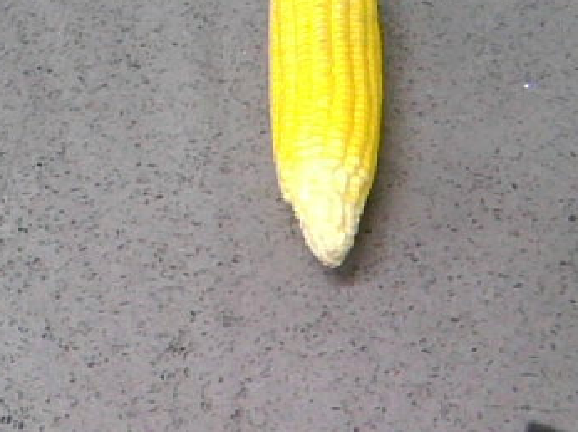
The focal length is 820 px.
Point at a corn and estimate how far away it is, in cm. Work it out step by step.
Position in the image: (324, 44)
Endpoints: (270, 92), (381, 92)
Apparent span = 381 − 270 = 111 px
Physical span ≈ 4.5 cm
Depth = focal length × physical span ÷ apparent span = 820 × 4.5 ÷ 111 = 33.2 cm
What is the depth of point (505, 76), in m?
0.388
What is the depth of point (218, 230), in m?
0.337
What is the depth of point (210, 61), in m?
0.400
